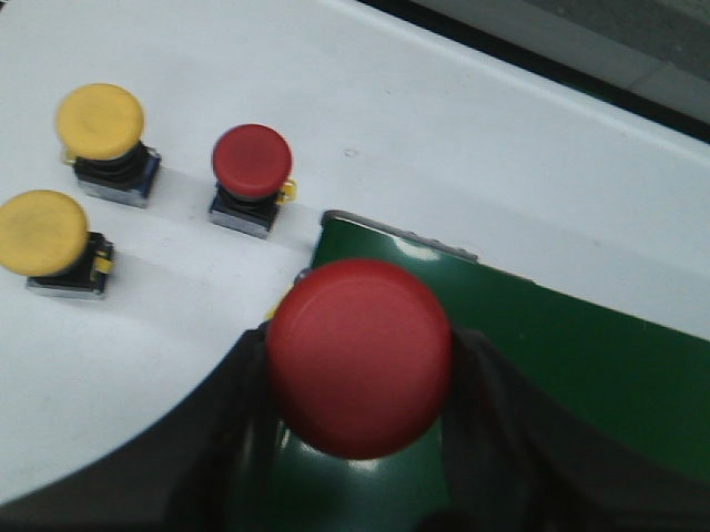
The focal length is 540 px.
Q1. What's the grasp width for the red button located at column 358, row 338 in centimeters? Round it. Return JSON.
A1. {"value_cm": 4}

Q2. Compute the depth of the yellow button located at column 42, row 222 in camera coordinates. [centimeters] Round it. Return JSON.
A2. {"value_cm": 23}

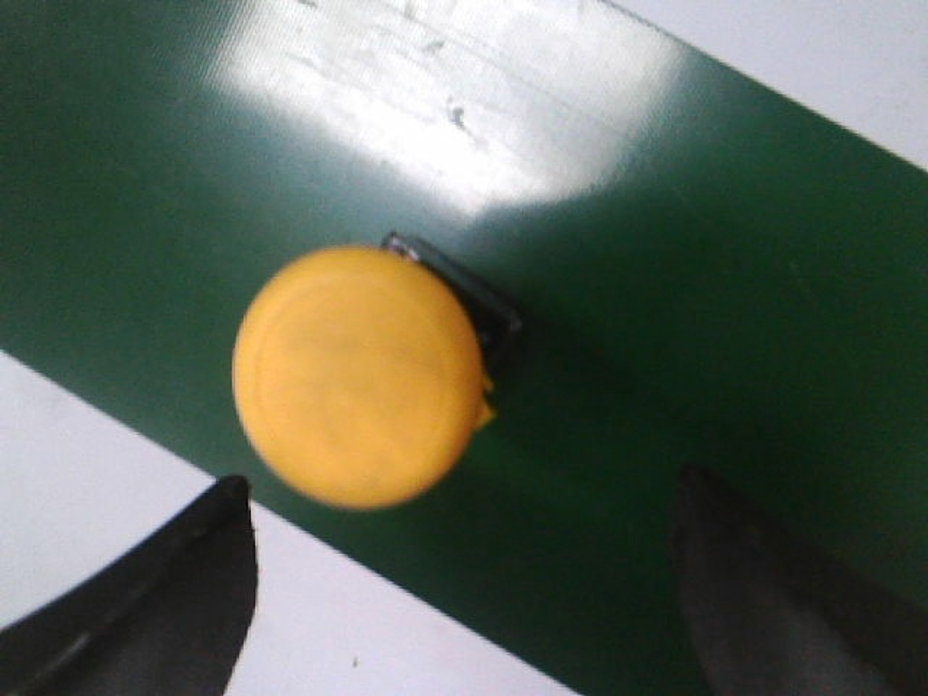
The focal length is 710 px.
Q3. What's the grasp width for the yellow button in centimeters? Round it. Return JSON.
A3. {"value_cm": 4}

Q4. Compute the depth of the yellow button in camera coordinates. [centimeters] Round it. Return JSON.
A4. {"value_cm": 10}

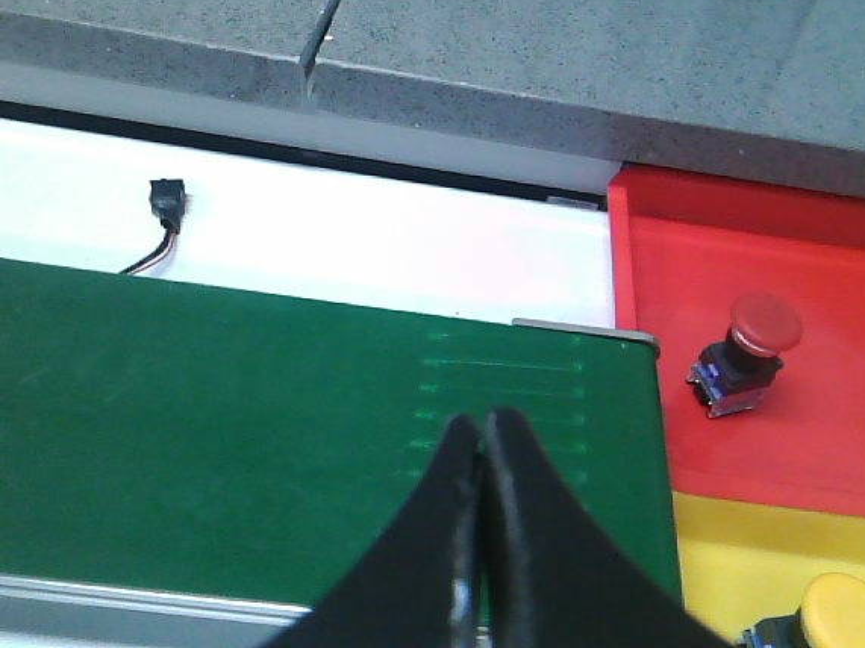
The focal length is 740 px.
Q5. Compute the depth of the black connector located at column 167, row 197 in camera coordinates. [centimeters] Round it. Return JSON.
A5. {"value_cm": 49}

